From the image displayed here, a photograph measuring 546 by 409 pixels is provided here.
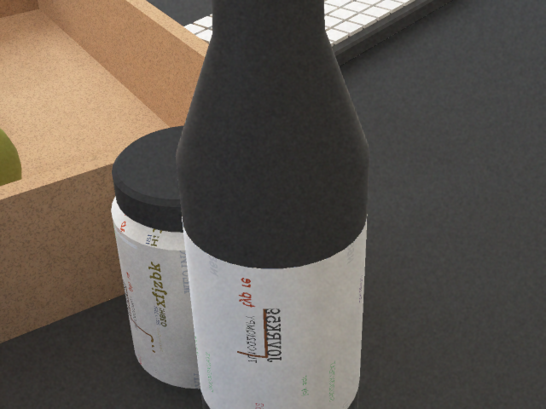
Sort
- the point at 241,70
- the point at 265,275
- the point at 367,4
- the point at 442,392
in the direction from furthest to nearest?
the point at 367,4 > the point at 442,392 > the point at 265,275 > the point at 241,70

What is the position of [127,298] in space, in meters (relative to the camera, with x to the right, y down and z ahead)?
(-0.061, 0.040, 0.350)

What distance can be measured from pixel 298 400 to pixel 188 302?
0.07m

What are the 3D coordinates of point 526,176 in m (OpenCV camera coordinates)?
(0.150, -0.016, 0.494)

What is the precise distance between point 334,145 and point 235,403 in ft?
0.34

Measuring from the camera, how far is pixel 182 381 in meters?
0.35

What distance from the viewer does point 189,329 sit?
1.099 ft

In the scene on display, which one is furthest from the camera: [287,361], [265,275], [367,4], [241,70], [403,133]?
[367,4]

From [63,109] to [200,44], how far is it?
140mm

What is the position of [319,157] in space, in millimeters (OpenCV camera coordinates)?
(13, -13, 234)

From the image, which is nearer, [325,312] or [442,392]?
[325,312]

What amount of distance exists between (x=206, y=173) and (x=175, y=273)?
0.09 metres

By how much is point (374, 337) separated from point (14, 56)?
40.0 centimetres

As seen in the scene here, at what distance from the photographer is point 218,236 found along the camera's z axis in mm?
246

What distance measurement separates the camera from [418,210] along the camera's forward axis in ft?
1.54

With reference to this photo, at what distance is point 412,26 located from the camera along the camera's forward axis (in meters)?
0.68

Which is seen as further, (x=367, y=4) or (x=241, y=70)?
(x=367, y=4)

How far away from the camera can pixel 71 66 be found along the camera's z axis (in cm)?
63.0

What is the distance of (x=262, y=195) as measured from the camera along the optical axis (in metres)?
0.23

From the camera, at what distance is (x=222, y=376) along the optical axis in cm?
28.2

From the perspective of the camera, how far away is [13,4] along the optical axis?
0.71 meters

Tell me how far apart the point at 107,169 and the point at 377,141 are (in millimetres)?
213

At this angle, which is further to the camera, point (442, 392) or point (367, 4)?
point (367, 4)
